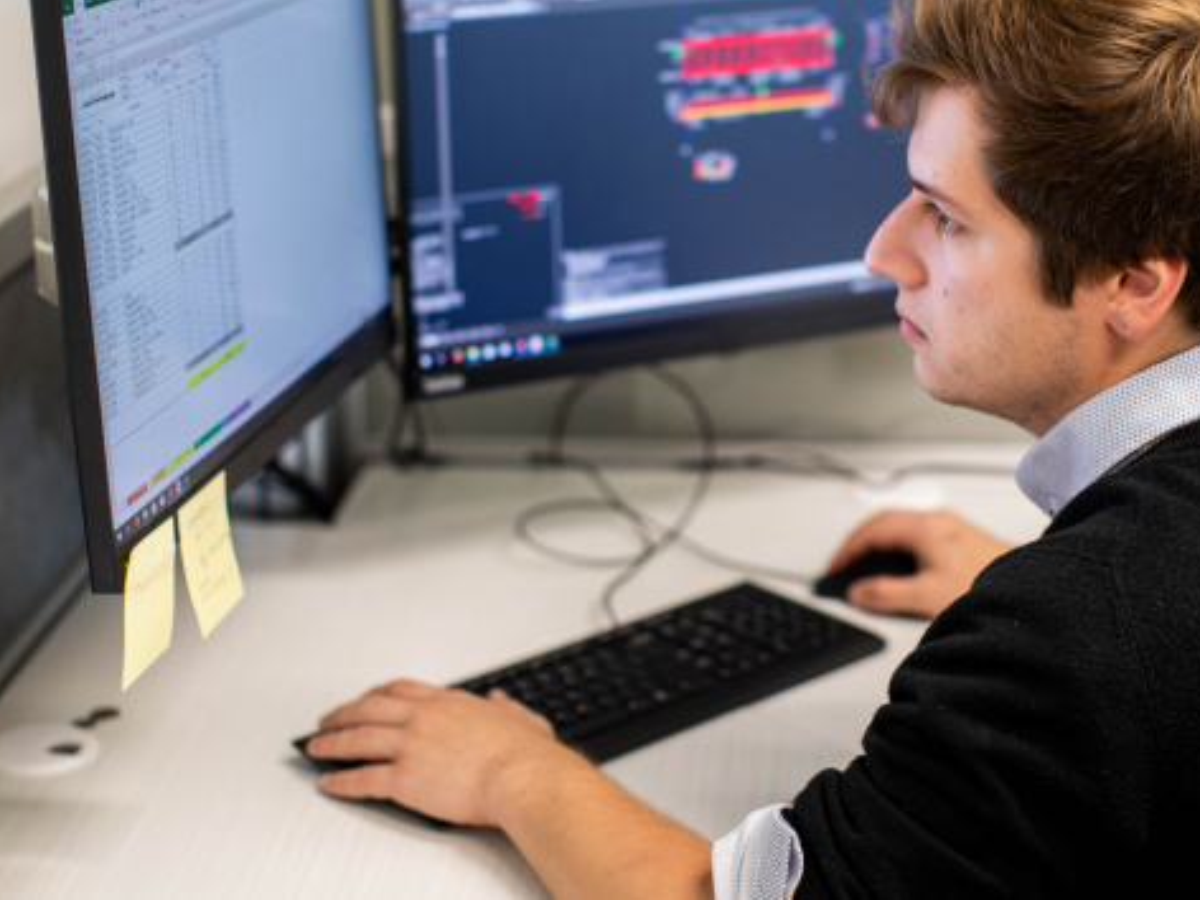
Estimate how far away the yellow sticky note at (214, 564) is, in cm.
91.2
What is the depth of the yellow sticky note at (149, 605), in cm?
84.2
